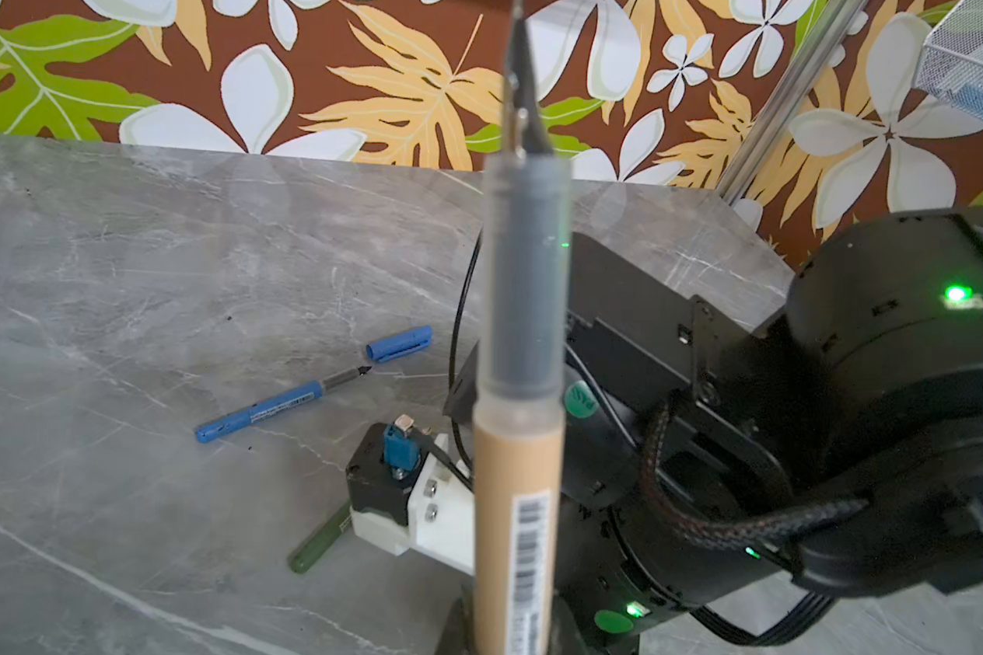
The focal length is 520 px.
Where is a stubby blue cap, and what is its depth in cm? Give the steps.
Location: (407, 343)
Edges: (366, 355), (432, 334)
Size in the image = √((432 − 366)² + (355 − 334)²) = 69 px
True size ≈ 5.7 cm
Depth = focal length × true size ÷ size in the image = 520 × 5.7 ÷ 69 = 43.0 cm
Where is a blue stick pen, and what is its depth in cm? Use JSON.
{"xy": [314, 388], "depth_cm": 37.0}
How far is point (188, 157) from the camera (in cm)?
50.9
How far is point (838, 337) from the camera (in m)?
0.141
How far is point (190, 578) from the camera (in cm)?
27.9
